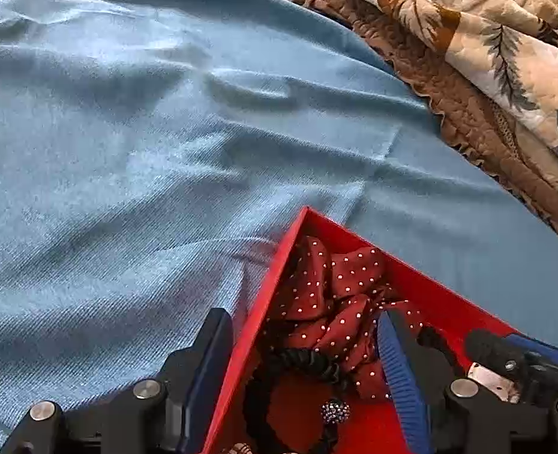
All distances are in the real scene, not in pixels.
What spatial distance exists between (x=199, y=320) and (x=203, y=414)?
0.096 meters

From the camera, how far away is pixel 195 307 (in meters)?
0.176

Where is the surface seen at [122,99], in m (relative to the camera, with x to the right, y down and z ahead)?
(-0.114, -0.090, 0.237)

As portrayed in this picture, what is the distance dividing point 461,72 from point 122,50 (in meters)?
0.400

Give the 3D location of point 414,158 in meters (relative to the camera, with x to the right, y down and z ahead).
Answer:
(0.143, -0.073, 0.370)

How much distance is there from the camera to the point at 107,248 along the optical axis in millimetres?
176

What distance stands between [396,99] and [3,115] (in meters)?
0.403

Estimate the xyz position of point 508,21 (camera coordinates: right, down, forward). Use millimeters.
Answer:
(312, -285, 379)

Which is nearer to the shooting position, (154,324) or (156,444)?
(156,444)

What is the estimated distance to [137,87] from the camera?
0.792 ft

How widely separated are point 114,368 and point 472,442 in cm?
13.9

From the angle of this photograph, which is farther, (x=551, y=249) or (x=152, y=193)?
(x=551, y=249)

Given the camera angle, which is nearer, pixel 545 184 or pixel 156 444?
pixel 156 444

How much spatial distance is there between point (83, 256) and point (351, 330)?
0.136 m

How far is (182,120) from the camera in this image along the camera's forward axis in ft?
0.800

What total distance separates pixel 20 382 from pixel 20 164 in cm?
12.9

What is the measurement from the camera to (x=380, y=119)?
391mm

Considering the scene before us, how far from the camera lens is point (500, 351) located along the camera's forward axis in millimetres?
152

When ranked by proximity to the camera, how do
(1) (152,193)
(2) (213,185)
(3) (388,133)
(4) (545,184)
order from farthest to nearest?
(4) (545,184), (3) (388,133), (2) (213,185), (1) (152,193)

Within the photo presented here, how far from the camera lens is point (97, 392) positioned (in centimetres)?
13.0

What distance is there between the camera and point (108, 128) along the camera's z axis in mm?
229

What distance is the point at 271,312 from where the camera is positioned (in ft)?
0.567

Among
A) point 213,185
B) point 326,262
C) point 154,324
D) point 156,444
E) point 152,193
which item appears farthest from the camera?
point 213,185
